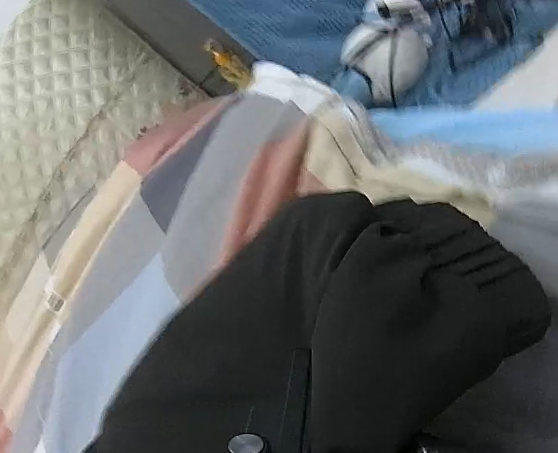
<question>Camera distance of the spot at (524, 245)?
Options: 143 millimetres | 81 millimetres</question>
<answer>143 millimetres</answer>
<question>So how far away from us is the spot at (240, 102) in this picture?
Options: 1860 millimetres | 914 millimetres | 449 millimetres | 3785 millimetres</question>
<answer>449 millimetres</answer>
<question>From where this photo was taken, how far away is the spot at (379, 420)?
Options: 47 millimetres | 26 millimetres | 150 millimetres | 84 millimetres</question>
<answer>84 millimetres</answer>
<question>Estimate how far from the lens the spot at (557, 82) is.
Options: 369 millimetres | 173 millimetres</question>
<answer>369 millimetres</answer>
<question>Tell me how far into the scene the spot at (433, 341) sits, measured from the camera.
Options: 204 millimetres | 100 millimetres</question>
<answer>100 millimetres</answer>
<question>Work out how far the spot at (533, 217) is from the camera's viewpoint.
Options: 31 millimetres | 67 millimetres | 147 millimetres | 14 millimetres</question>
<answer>147 millimetres</answer>
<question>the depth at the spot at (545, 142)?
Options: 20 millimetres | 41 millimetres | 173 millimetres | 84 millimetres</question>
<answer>173 millimetres</answer>
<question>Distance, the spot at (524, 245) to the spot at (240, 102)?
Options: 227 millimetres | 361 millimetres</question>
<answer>361 millimetres</answer>
